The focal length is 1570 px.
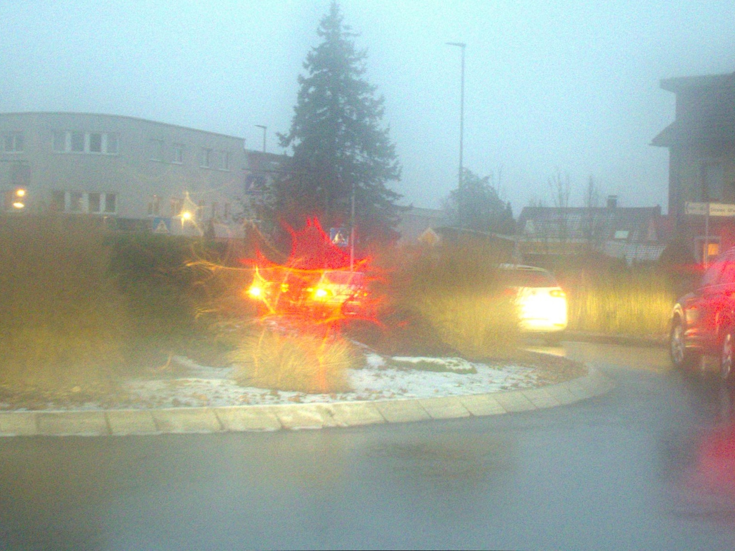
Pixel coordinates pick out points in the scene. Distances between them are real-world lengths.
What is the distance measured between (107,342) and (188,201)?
51455 mm

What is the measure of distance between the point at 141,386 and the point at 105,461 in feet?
2.56

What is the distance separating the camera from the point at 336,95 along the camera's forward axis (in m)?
79.4

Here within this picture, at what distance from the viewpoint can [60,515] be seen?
1248 cm

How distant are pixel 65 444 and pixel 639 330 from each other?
73.7 ft

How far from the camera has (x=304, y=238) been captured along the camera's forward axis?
76.5ft

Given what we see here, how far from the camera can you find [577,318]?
28.1 meters

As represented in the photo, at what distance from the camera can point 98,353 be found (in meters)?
12.6

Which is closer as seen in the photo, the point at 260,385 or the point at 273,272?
the point at 260,385

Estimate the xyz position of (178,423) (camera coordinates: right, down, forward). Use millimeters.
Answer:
(-1412, 1094, 11777)

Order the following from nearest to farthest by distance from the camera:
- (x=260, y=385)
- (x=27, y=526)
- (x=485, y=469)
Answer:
(x=27, y=526) < (x=260, y=385) < (x=485, y=469)

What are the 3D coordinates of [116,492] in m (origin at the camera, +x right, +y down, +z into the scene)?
(-2.00, 1.72, 12.59)

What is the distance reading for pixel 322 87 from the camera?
78706 mm

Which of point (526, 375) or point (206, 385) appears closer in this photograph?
point (206, 385)

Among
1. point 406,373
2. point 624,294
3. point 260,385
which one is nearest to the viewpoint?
point 260,385

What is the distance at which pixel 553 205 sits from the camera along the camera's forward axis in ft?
161

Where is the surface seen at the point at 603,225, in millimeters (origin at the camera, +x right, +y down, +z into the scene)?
(6882, -1443, 45783)

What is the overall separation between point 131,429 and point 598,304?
23272 mm

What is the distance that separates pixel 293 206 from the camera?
78.1 feet

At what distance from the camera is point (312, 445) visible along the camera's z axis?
12.4 metres

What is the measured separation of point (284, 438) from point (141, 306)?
7.04 feet

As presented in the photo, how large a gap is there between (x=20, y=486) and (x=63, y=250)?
6.17 ft

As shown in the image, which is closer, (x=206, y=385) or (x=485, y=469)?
(x=206, y=385)
